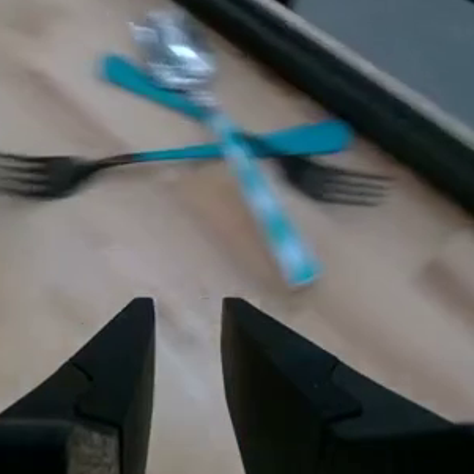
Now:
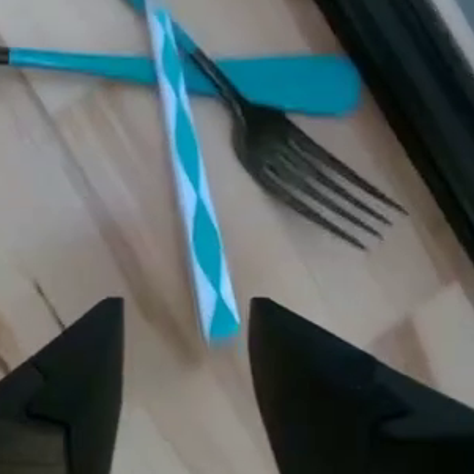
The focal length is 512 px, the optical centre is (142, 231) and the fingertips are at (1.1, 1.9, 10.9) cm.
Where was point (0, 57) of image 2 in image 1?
[129, 160]
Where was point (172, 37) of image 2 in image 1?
[227, 131]
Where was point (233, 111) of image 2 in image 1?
[275, 161]
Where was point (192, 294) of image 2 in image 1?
[273, 262]
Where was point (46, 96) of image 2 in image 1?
[160, 176]
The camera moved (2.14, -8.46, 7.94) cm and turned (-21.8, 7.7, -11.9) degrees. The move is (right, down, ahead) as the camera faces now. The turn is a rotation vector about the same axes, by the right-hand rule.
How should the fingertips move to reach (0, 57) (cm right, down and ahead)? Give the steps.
In image 1: (129, 160)
Lens distortion: small
With the camera's turn undone = (129, 160) rotated by (21.8, -7.7, 11.9) degrees = (92, -71)
Shift in y = -71 - 57 = -128 px
Pixels from centre = -71 - 231 = -302 px
Depth = (focal length * move down - pixels from centre * move ahead) / shift = (512 * (-8.46) - (-302) * 7.94) / (-128) = (-4331.52 - (-2397.88)) / (-128) = -1933.64 / (-128) = 15.1 cm
Right of the camera = (x - centre x) * depth / focal length = (0 - 142) * 15.1 / 512 = -4.2 cm
Down from the camera = (y - centre y) * depth / focal length = (57 - 231) * 15.1 / 512 = -5.1 cm
From the fingertips = (right, down, depth) - fingertips = (-4.2, -5.1, 15.1) - (1.1, 1.9, 10.9) = (-5.3, -7.0, 4.2) cm
Between the fingers? no
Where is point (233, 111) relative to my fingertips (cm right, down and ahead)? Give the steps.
In image 1: (275, 161)
Lens distortion: small
With the camera's turn undone = (275, 161) rotated by (21.8, -7.7, 11.9) degrees = (249, -26)
Shift in y = -26 - 111 = -137 px
Pixels from centre = -26 - 231 = -257 px
Depth = (focal length * move down - pixels from centre * move ahead) / shift = (512 * (-8.46) - (-257) * 7.94) / (-137) = (-4331.52 - (-2040.58)) / (-137) = -2290.94 / (-137) = 16.7 cm
Right of the camera = (x - centre x) * depth / focal length = (233 - 142) * 16.7 / 512 = 3.0 cm
Down from the camera = (y - centre y) * depth / focal length = (111 - 231) * 16.7 / 512 = -3.9 cm
From the fingertips = (right, down, depth) - fingertips = (3.0, -3.9, 16.7) - (1.1, 1.9, 10.9) = (1.9, -5.8, 5.8) cm
Between the fingers? no
